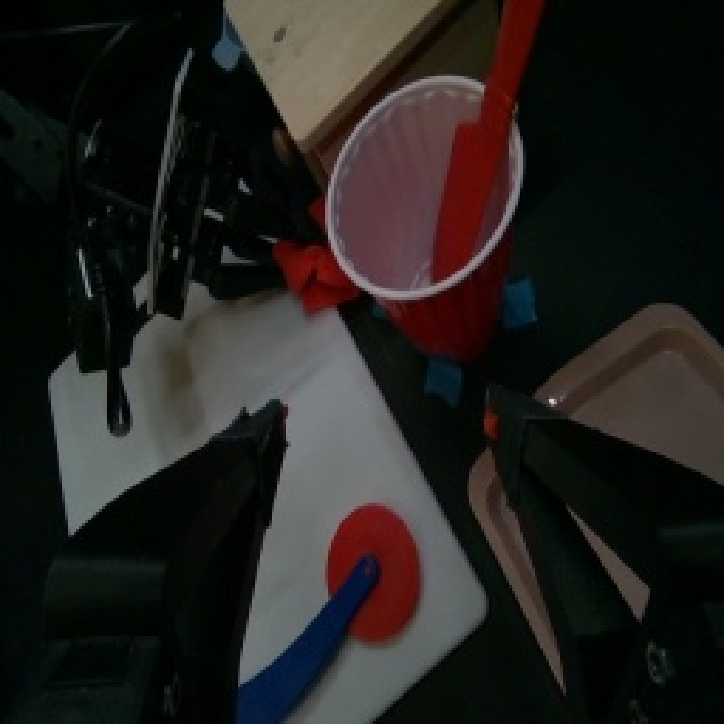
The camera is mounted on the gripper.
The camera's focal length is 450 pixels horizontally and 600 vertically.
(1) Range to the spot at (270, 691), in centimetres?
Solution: 26.2 centimetres
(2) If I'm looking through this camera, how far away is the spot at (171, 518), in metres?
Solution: 0.080 metres
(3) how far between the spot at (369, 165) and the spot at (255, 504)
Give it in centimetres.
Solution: 17.5 centimetres
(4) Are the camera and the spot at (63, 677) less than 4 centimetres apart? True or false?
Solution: False
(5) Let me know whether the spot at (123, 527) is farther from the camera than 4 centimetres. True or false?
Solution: True
